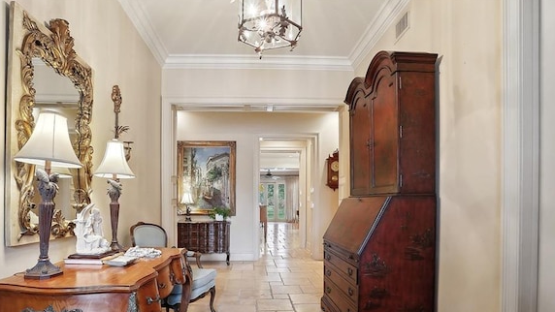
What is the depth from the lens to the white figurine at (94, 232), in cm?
183.9
